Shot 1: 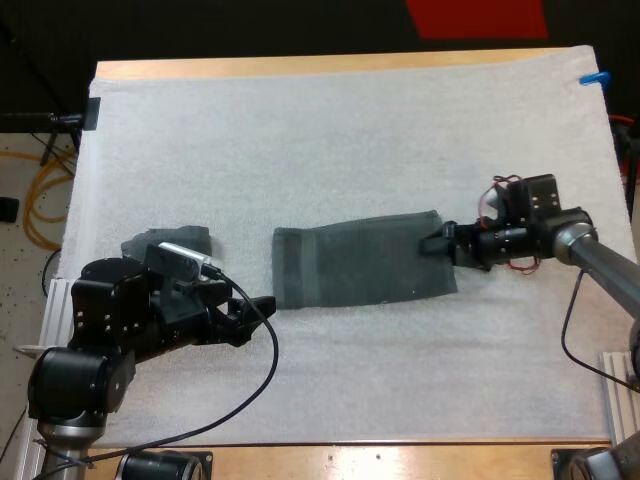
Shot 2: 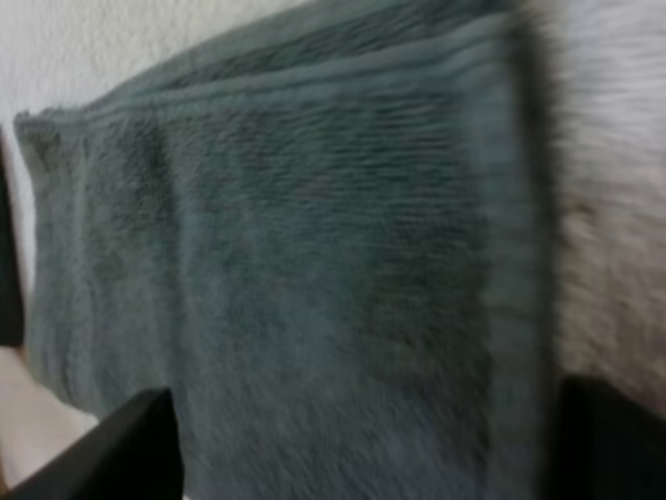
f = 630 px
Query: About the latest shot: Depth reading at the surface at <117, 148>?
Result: Depth: 7.9 in.
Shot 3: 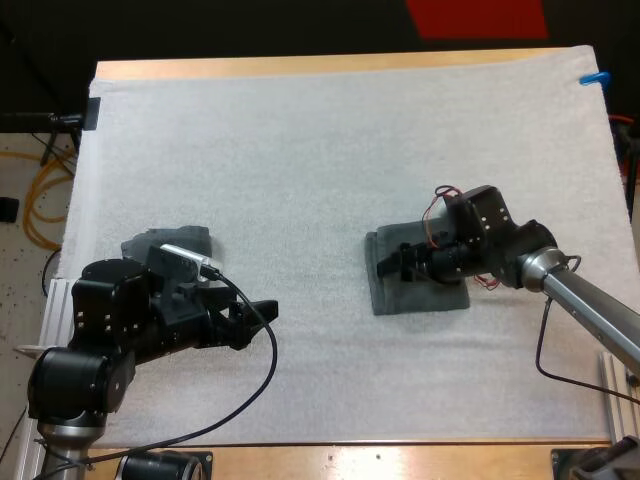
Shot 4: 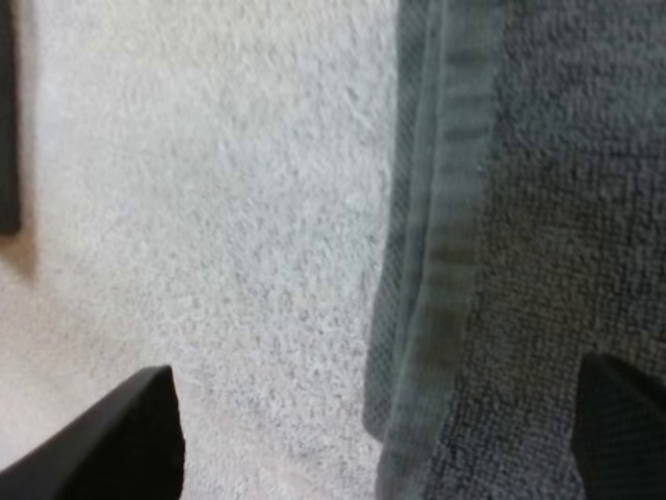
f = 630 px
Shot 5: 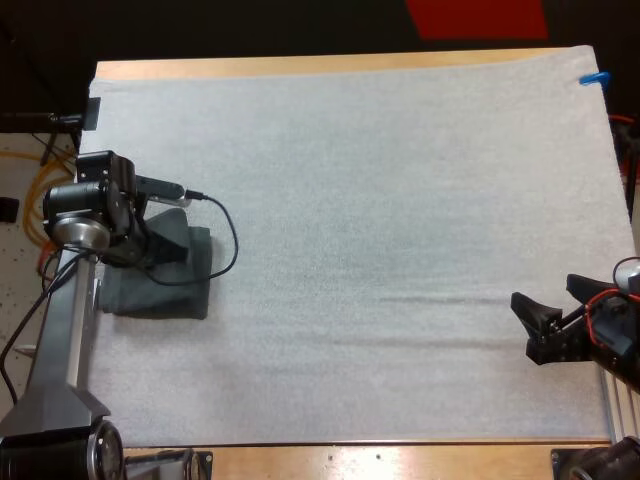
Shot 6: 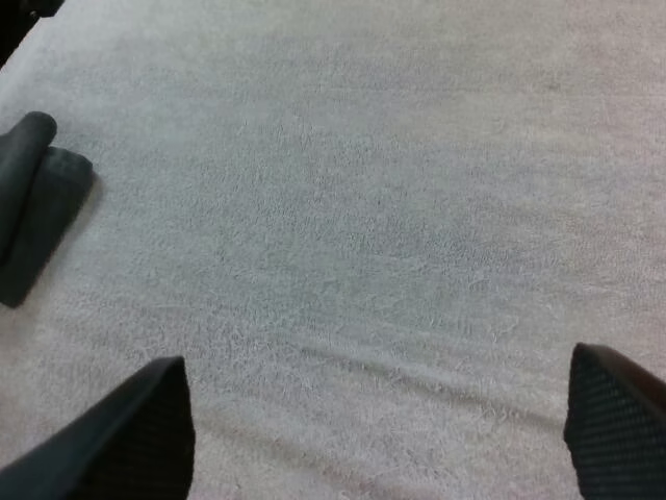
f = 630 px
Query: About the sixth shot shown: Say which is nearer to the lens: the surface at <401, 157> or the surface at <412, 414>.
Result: Going with the surface at <412, 414>.
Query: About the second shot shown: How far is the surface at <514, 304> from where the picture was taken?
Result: Around 4.8 in.
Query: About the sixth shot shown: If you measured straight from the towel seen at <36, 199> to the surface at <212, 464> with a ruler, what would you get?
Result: About 11.4 in, straight-line.
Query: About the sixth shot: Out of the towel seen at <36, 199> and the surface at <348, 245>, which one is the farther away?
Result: My answer is the towel seen at <36, 199>.
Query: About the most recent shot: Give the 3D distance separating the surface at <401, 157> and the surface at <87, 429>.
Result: I get 17.3 in.
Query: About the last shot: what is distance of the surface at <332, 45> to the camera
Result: Looks like 23.3 in.
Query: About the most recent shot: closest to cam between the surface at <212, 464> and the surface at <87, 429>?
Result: That's the surface at <87, 429>.
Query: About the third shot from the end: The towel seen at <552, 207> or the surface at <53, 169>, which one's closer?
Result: The towel seen at <552, 207> is closest.
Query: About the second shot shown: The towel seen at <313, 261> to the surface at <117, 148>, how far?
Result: My estimate is 3.7 in.
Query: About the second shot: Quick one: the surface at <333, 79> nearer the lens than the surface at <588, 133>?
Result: no
